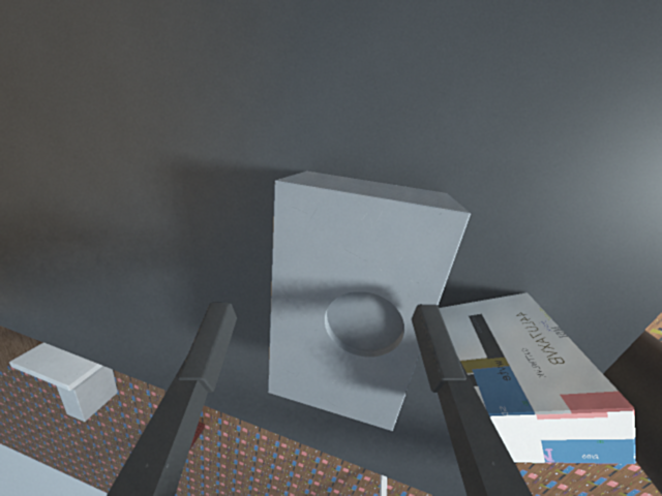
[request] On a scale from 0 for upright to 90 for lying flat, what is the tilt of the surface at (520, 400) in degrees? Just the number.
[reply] 0
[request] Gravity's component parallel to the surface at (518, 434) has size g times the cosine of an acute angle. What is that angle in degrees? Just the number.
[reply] 90
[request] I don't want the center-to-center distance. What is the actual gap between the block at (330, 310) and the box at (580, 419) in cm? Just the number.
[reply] 1.2
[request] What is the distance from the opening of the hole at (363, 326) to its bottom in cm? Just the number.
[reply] 0.6
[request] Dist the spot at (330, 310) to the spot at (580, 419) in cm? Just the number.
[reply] 11.1
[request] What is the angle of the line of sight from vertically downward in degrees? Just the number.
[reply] 25
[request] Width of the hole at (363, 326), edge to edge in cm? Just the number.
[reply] 4.4
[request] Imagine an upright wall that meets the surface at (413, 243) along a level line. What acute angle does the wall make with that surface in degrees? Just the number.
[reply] 90
